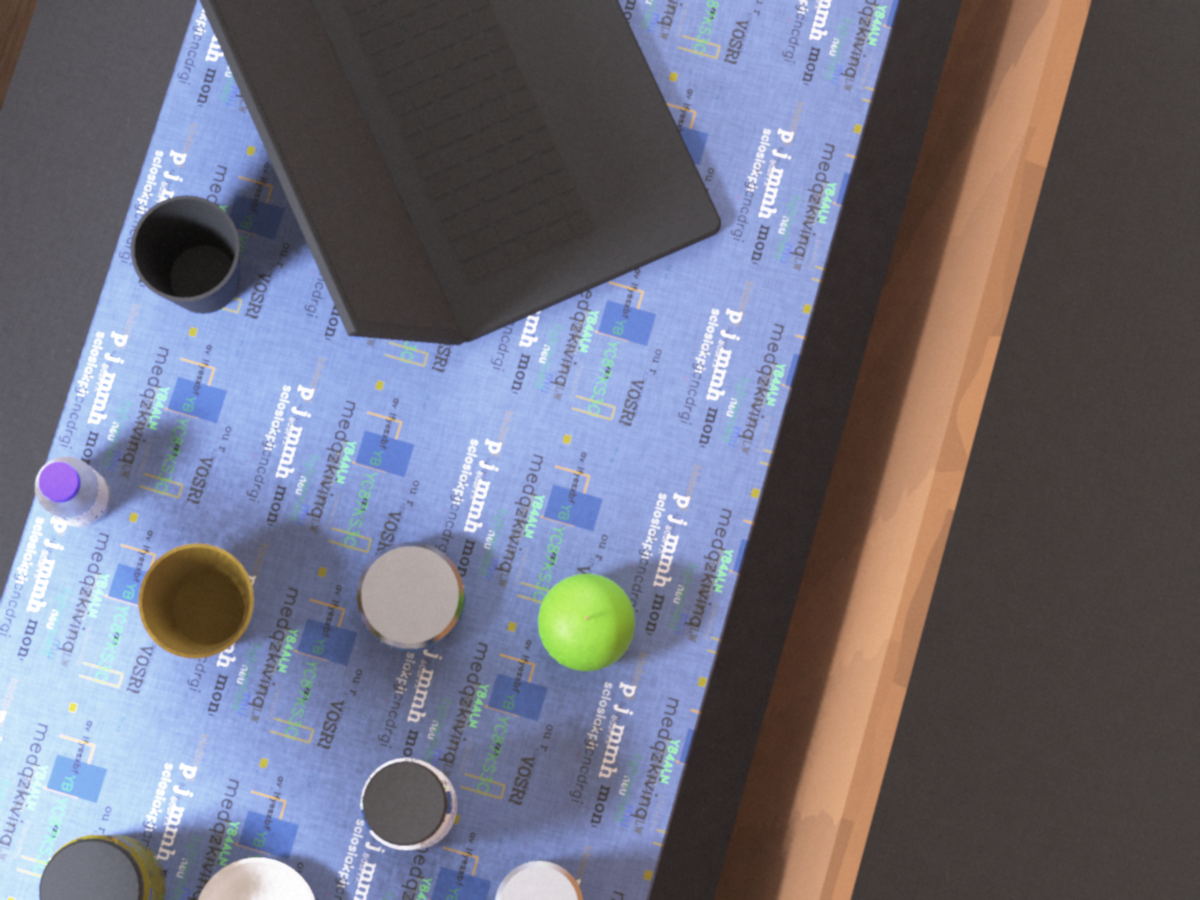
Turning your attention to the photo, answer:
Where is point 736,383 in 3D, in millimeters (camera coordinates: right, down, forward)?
(111, -54, 2065)

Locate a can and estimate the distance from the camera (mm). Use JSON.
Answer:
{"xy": [411, 596], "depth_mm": 1999}

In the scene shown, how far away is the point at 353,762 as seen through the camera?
2.013 metres

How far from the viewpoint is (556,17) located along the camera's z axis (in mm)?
2098

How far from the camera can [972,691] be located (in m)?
2.801

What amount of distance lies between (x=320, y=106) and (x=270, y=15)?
0.264ft

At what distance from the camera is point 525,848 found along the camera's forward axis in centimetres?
200.5

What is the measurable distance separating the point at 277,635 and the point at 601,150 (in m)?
0.475

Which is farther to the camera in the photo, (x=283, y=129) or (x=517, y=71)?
(x=517, y=71)

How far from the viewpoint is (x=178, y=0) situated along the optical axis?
9.548 feet

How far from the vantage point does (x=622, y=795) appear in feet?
6.602

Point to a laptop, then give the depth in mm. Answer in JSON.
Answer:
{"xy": [463, 153], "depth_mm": 2078}

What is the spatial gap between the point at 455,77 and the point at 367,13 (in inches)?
3.59

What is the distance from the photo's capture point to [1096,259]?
113.36 inches

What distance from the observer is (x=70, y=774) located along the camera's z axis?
2008 millimetres

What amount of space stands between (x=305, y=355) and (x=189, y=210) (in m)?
0.155

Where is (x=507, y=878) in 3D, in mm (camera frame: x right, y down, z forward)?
(-69, 318, 1883)

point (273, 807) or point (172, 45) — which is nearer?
point (273, 807)
